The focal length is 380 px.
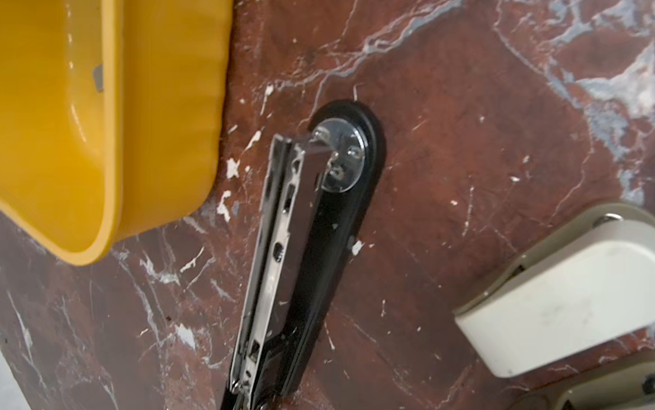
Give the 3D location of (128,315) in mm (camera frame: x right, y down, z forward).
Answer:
(-154, 82, 303)

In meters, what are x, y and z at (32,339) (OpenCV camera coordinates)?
(-0.319, 0.139, 0.429)

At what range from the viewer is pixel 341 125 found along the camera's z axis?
0.16 m

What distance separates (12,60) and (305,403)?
0.26 metres

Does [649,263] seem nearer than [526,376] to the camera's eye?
Yes

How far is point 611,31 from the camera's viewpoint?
0.359 ft

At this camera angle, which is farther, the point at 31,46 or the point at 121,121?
the point at 31,46

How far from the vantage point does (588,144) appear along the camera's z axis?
0.383 feet

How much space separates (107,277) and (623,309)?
1.092 feet

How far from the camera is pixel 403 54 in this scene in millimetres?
147

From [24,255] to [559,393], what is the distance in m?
0.47

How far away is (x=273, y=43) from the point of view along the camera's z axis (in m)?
0.18

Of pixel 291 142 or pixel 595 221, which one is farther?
pixel 291 142

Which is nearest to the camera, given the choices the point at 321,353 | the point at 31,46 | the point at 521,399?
the point at 521,399

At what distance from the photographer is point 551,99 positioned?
0.12m

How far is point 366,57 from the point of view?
156 mm

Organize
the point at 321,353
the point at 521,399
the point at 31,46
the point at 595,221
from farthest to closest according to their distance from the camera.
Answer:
the point at 31,46
the point at 321,353
the point at 521,399
the point at 595,221

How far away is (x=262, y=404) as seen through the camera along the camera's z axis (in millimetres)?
194

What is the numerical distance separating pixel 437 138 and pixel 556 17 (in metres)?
0.05

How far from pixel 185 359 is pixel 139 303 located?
2.18 inches

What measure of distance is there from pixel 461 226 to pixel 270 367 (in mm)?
112

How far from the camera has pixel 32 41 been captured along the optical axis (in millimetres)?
251

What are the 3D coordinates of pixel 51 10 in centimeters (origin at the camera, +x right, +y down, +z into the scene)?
(-16.7, -10.9, 25.2)
